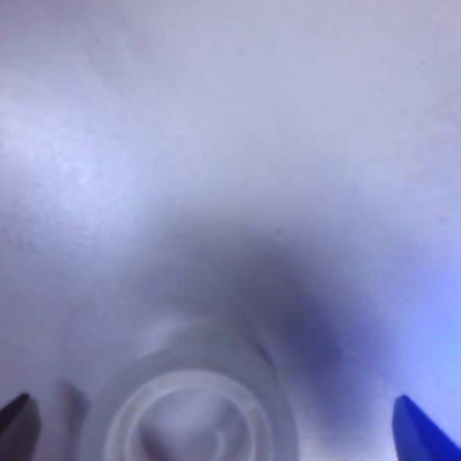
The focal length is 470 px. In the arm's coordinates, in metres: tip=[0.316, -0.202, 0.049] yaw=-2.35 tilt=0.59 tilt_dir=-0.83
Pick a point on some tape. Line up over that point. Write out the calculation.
Tape: at (190, 417)
Going straight down, the gripper lands at: (218, 372)
Gap right in the picture ≈ -0.007 m
Gap up in the picture ≈ -0.011 m
Picture right, in the arm's axes = (cos(yaw), sin(yaw)) = (cos(-2.35), sin(-2.35)) = (-0.703, -0.711)
Picture up, in the arm's axes = (-sin(yaw), cos(yaw)) = (0.711, -0.703)
Move = gap right * picture right + gap up * picture up = -0.007 * (-0.703, -0.711) + (-0.011) * (0.711, -0.703) = (-0.003, 0.013) m
New position = tip + move = (0.316, -0.202) + (-0.003, 0.013) = (0.313, -0.189) m
Distance to move = sqrt((-0.003)^2 + 0.013^2) = 0.013 m
Lined up to begin with (within 0.02 m)? 0.013 < 0.02, so yes
